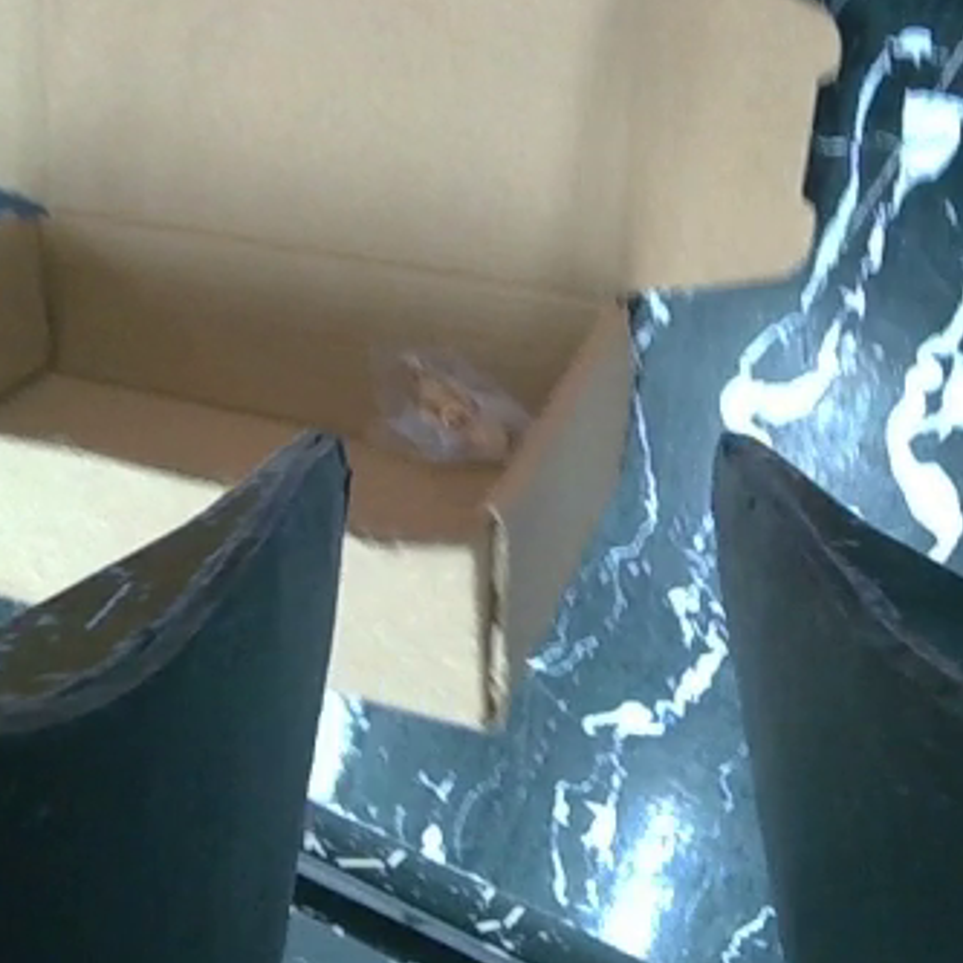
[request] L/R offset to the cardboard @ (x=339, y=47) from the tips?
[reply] Left: 0.050 meters
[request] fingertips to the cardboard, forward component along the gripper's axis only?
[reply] ~0.158 meters
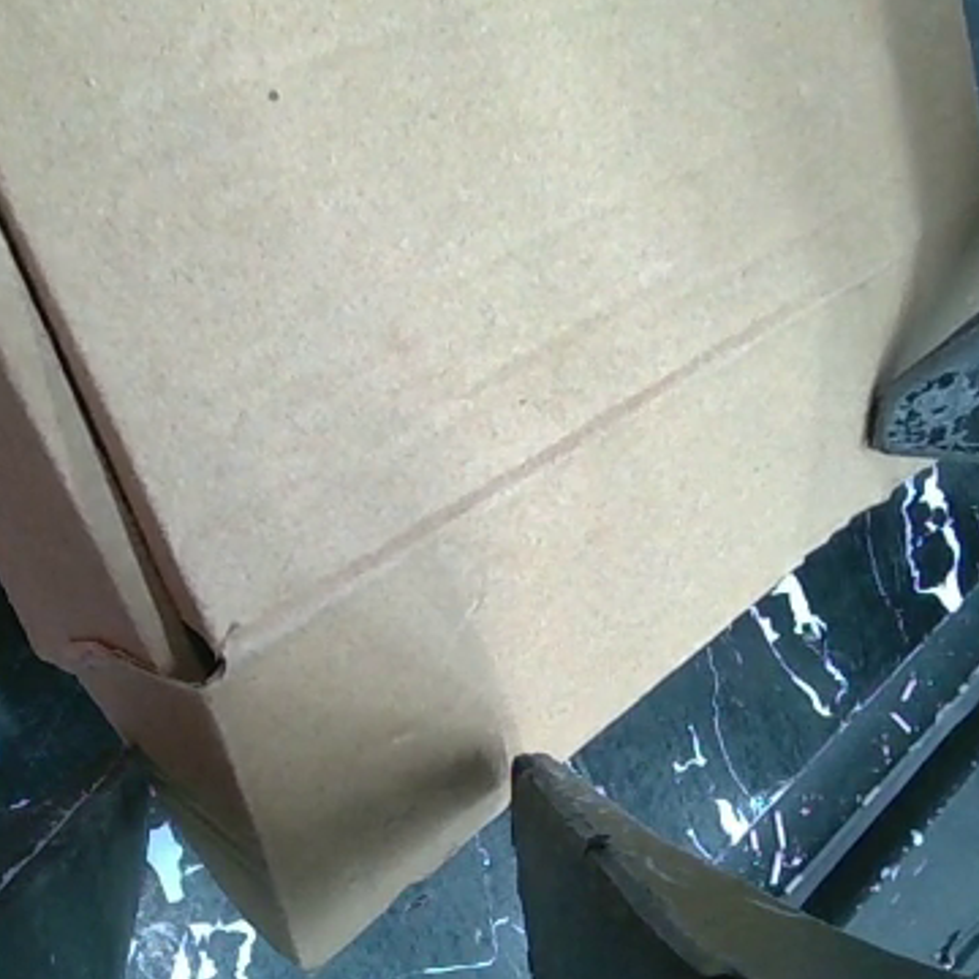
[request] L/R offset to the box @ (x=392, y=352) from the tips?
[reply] Right: 0.008 meters
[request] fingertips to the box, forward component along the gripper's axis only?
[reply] ~0.026 meters
